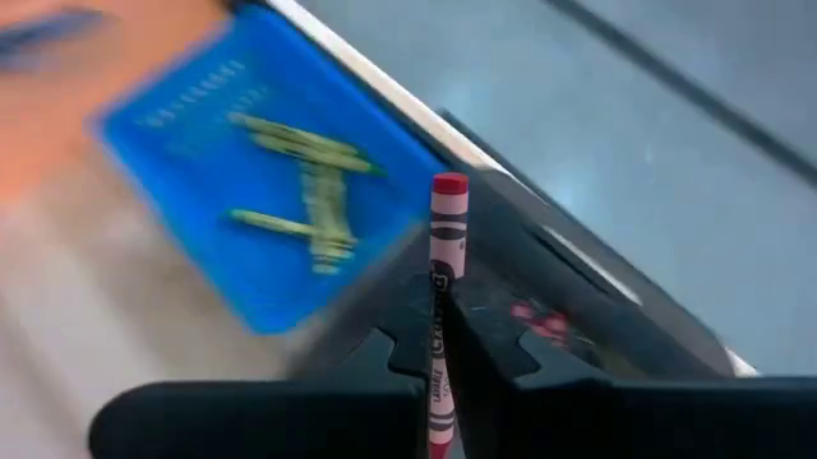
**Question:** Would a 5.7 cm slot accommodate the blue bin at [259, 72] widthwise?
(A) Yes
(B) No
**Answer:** B

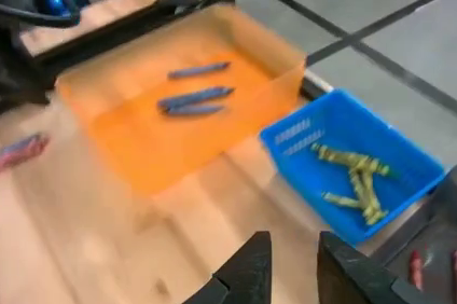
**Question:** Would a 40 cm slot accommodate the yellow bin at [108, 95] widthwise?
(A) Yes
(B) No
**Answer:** A

